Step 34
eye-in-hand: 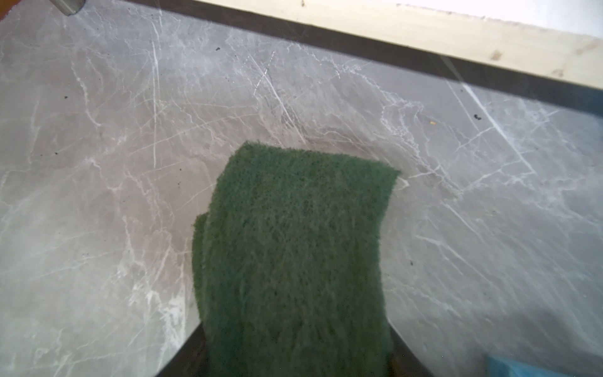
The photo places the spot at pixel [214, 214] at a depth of 81 mm.
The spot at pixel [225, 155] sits 147 mm from the camera.
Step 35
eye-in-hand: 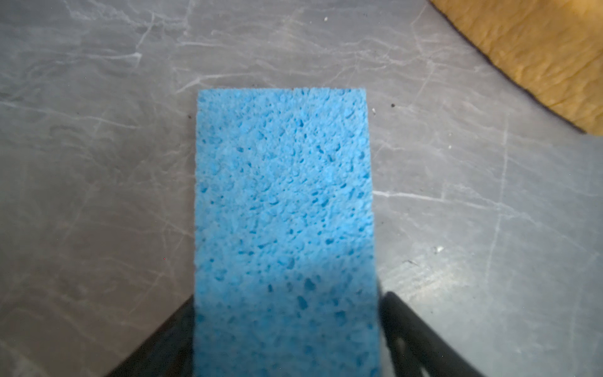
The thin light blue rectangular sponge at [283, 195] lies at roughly 88 mm from the camera.
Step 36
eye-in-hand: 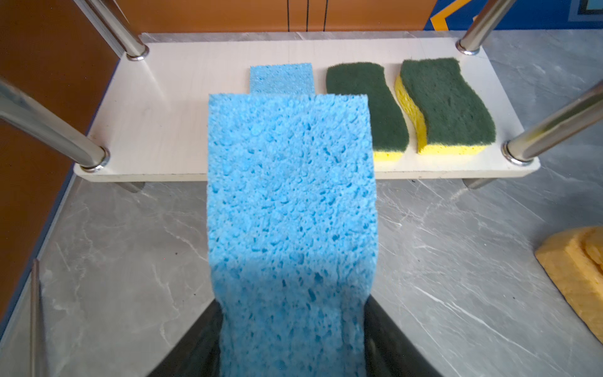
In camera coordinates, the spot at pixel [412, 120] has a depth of 242 mm.
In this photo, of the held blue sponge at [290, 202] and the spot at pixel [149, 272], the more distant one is the spot at pixel [149, 272].
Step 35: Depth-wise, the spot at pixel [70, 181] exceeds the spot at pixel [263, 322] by 23 mm.
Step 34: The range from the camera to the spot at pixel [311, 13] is 97 mm.
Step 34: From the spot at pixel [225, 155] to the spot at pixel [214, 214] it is 75 mm.
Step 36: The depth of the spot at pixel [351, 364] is 79 mm.
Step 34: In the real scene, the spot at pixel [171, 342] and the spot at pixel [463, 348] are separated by 149 mm, point to point.
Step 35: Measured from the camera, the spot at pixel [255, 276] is 84 mm away.
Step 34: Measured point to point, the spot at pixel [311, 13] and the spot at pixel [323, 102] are 58 mm apart.
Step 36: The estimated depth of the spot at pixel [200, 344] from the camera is 66 mm.
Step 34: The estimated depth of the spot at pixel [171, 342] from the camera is 117 mm.
